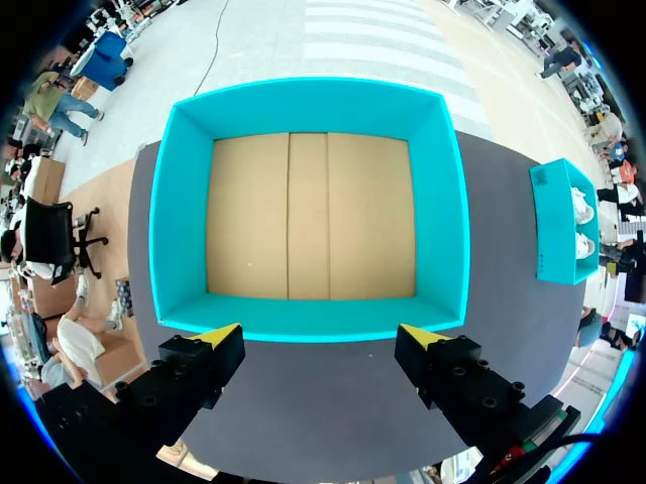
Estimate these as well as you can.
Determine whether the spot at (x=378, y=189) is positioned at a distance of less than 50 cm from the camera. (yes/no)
yes

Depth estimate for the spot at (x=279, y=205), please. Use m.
0.331

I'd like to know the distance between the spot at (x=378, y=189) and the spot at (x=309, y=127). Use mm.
153

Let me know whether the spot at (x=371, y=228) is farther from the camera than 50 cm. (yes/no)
no

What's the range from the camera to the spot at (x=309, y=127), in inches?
12.3

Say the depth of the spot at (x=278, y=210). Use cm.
33.1

